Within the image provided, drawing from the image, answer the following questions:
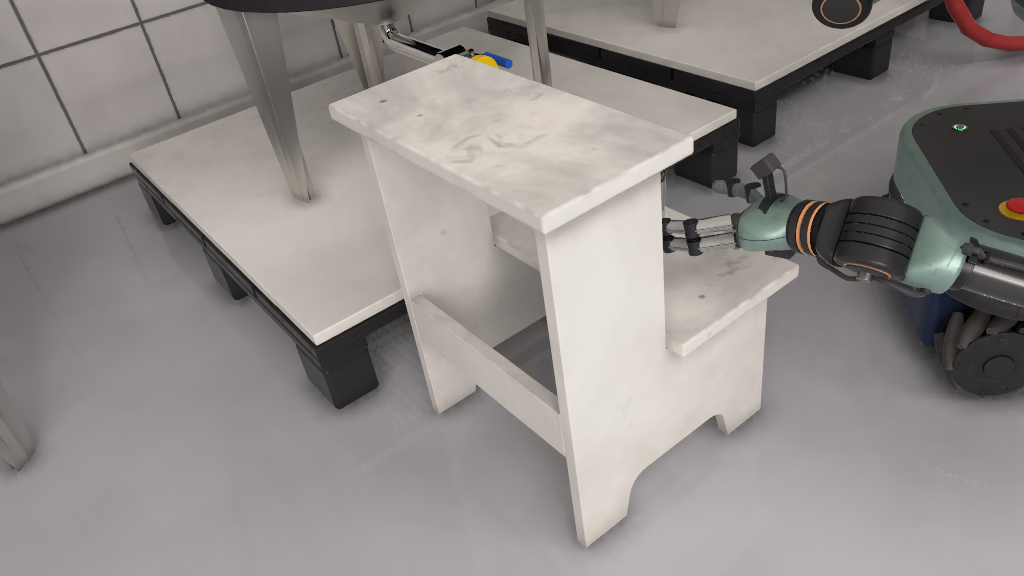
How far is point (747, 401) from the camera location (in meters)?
1.11

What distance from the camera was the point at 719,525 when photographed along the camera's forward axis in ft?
3.29

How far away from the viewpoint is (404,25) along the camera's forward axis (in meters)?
2.43

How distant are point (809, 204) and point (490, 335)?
0.53m

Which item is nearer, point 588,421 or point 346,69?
point 588,421

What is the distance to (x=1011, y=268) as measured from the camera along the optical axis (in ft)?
2.56

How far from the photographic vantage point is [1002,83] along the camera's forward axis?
6.071 ft

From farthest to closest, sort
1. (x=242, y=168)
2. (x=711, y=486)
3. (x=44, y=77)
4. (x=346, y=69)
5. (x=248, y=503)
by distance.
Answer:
1. (x=346, y=69)
2. (x=44, y=77)
3. (x=242, y=168)
4. (x=248, y=503)
5. (x=711, y=486)

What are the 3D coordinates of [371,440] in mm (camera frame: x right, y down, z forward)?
(-209, 226, 1203)

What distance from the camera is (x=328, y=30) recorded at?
2286 mm

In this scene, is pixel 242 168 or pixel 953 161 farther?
pixel 242 168

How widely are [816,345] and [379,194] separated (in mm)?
701

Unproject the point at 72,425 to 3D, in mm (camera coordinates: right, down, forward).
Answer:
(-718, 225, 1322)

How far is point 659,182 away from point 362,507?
2.007 ft

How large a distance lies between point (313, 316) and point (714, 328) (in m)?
0.60

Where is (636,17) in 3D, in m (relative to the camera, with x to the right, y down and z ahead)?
(0.323, -0.701, 2.098)

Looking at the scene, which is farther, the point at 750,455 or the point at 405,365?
the point at 405,365

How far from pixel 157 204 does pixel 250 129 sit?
0.867ft

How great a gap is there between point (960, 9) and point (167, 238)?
6.103 feet

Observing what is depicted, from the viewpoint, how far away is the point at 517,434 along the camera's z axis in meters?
1.17

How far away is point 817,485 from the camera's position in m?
1.03

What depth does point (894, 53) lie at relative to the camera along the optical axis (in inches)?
81.23

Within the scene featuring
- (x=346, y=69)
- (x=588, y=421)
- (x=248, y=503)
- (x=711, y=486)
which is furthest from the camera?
(x=346, y=69)
